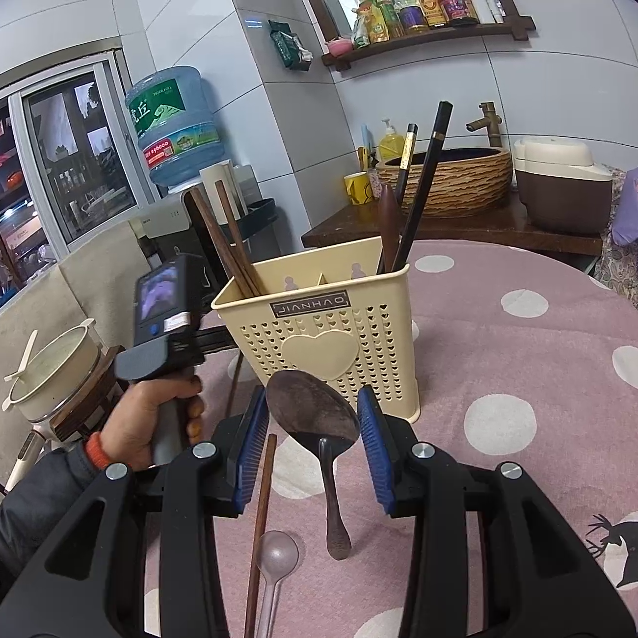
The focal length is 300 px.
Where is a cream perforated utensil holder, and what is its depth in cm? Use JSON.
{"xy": [332, 322], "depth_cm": 20.1}
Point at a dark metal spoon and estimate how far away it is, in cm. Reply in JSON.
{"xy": [313, 412], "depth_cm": 11.8}
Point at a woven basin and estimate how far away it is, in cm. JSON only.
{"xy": [472, 180], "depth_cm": 54.8}
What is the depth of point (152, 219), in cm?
83.1
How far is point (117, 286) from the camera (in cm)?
87.6
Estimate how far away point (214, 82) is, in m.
0.721
